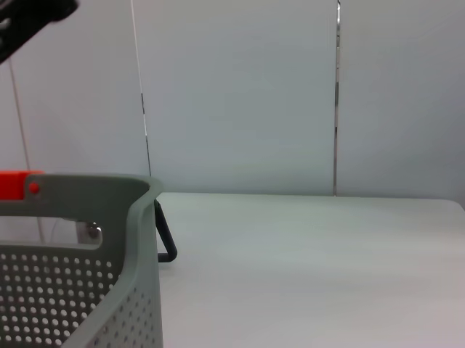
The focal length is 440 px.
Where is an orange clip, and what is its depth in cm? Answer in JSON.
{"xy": [18, 185], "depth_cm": 36.6}
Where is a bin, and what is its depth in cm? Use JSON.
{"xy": [138, 239], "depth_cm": 25.9}
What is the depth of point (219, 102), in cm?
87.6
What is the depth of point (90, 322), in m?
0.21
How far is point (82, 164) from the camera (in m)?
0.98
